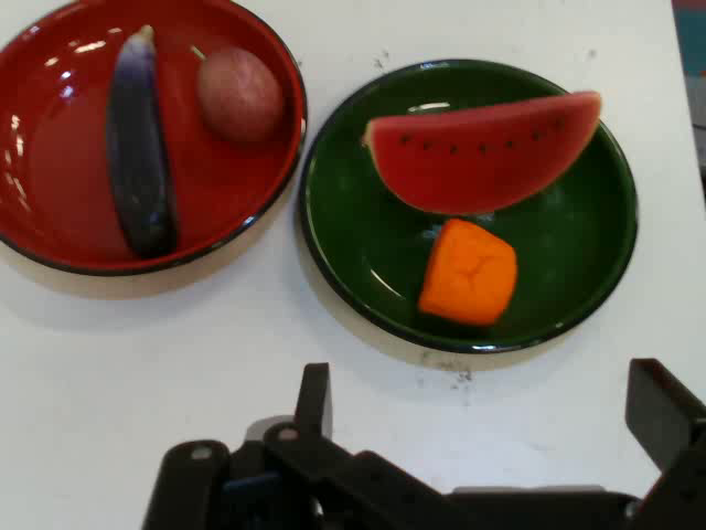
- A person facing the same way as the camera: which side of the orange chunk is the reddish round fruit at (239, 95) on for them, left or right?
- left
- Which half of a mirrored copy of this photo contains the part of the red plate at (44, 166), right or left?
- right
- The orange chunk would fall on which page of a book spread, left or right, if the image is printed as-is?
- right
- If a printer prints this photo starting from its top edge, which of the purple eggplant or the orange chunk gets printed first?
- the purple eggplant
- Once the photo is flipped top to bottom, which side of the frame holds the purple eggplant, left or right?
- left
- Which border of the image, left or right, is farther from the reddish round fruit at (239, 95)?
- right
